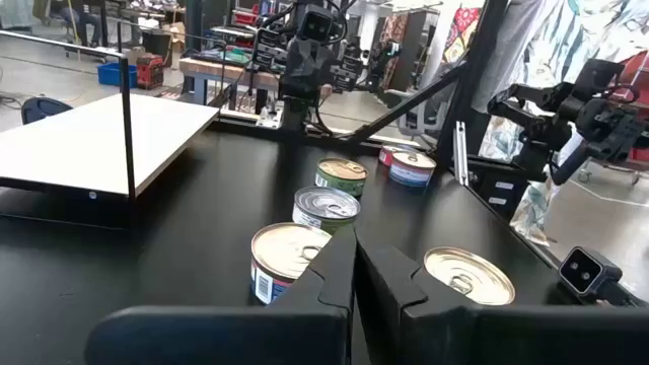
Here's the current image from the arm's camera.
**If you stood beside the camera facing the same way as the lens, which side is the gold-lidded tin seen at (458, 268) on, left or right?**
Right

**If the gold-lidded tin seen at (458, 268) were nudged toward the picture's centre line, which way would it travel, left or right?**
Left

